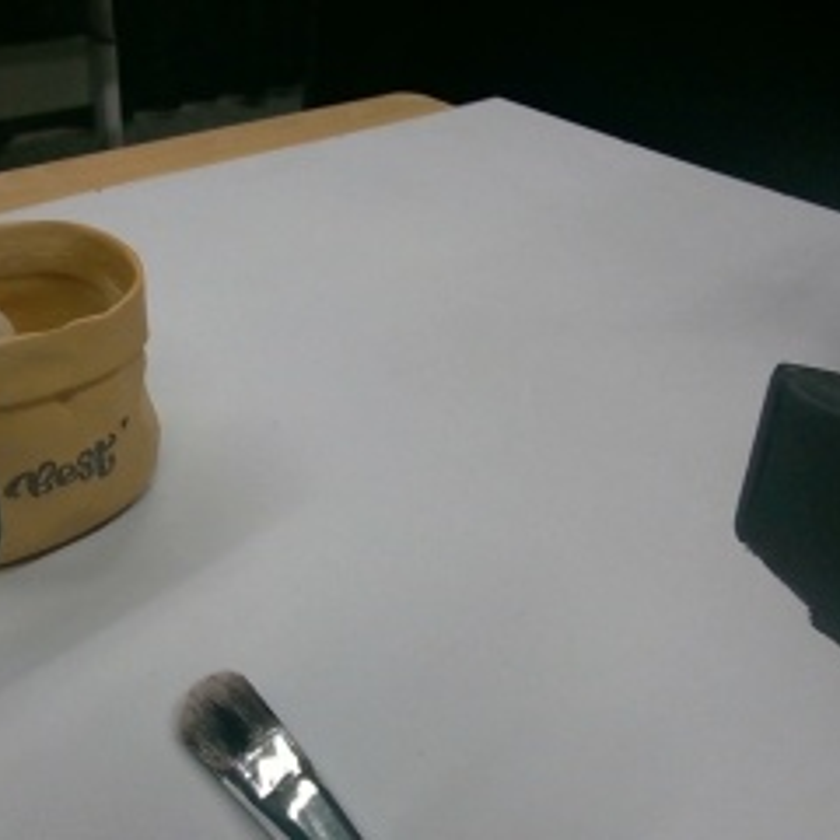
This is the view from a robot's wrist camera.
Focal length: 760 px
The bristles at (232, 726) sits 19 cm from the camera.
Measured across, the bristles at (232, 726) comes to 2 cm.
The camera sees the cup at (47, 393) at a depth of 20 cm.
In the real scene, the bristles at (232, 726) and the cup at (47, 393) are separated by 10 cm, point to point.
